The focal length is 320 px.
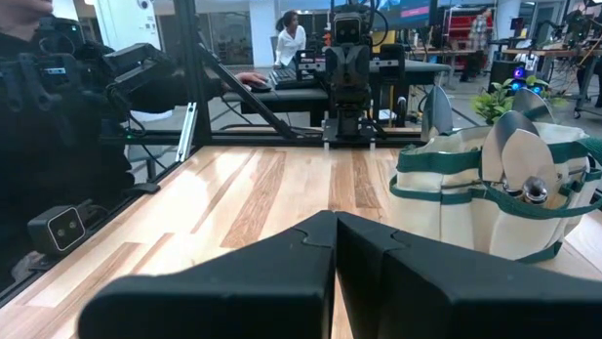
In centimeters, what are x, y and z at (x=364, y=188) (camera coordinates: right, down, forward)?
(11.1, 3.2, 55.7)

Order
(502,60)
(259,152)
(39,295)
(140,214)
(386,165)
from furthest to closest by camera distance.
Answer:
1. (502,60)
2. (259,152)
3. (386,165)
4. (140,214)
5. (39,295)

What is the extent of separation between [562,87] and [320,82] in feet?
15.754

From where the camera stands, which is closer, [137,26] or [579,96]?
[137,26]

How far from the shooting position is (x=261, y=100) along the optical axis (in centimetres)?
103.5

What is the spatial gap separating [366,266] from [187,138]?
0.711 meters

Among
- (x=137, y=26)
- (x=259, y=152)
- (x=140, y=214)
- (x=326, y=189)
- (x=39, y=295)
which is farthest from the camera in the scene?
(x=137, y=26)

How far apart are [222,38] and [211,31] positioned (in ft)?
0.616

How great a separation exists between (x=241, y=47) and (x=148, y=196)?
15.261ft

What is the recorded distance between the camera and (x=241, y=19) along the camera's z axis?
15.172ft

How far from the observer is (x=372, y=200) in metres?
0.514

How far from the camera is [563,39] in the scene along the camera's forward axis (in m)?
4.085

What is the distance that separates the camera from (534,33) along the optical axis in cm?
428.6

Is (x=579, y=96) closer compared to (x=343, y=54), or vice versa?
(x=343, y=54)

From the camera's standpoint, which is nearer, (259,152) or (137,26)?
(259,152)

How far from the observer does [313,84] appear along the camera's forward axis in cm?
113.5

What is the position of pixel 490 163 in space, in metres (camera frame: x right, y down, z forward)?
(0.155, -0.005, 0.256)

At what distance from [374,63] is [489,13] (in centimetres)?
503.2

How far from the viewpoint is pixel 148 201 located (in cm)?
52.7

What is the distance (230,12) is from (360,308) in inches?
203.34

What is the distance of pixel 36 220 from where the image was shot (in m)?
0.388

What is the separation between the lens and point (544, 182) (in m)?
0.232

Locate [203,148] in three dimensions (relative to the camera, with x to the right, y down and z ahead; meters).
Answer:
(-0.237, -0.052, 0.776)
